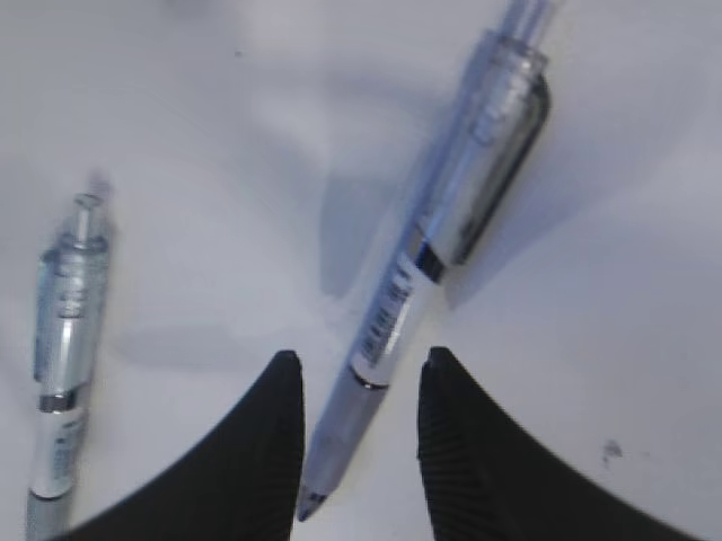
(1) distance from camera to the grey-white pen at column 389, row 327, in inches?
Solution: Around 5 in.
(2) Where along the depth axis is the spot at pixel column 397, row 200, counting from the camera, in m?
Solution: Around 0.13 m.
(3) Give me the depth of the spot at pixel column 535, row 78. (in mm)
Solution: 108 mm, roughly.
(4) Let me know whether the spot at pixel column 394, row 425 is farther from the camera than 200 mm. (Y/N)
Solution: N
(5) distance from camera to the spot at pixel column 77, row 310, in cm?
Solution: Roughly 14 cm from the viewpoint.
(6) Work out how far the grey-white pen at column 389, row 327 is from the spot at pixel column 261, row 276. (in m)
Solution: Just about 0.04 m.
